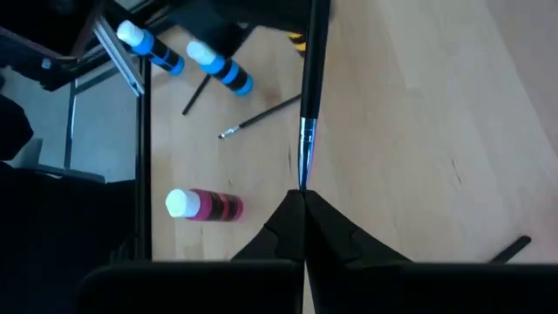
1. distance camera the red bottle
Measure in mm.
Approximately 287 mm.
2. The red bottle less wide than 50 mm?
Yes.
